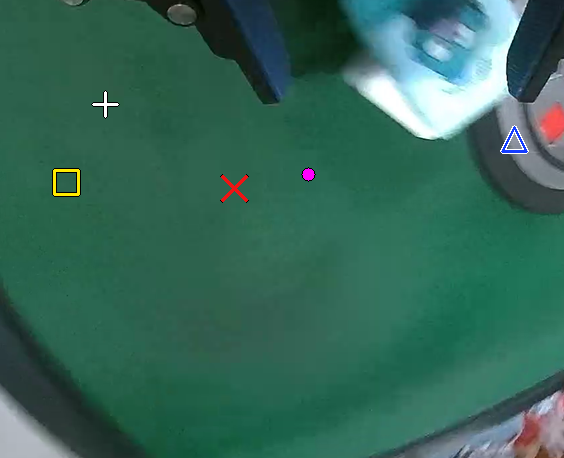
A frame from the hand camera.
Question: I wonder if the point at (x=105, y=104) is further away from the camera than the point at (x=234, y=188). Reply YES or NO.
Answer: NO.

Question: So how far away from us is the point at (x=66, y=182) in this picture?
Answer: 175 mm.

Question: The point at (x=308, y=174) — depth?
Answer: 197 mm.

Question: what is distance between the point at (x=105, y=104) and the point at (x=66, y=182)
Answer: 42 mm.

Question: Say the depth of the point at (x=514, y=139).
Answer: 205 mm.

